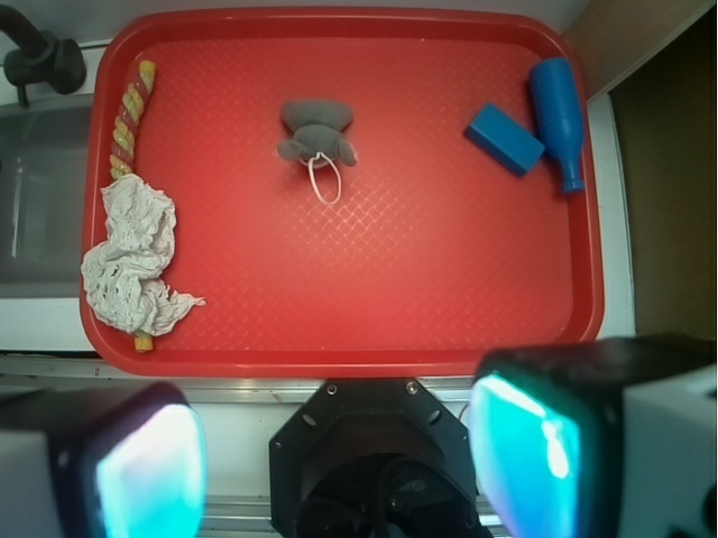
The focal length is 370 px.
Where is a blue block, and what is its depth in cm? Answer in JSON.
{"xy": [505, 139], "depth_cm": 30.6}
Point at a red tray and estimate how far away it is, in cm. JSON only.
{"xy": [337, 302], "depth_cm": 30.7}
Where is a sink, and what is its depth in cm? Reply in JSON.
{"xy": [39, 192], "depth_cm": 31.8}
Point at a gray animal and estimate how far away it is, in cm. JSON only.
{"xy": [316, 129], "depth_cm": 29.2}
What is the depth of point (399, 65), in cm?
32.3
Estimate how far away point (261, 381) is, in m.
0.306
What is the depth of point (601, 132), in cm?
32.7
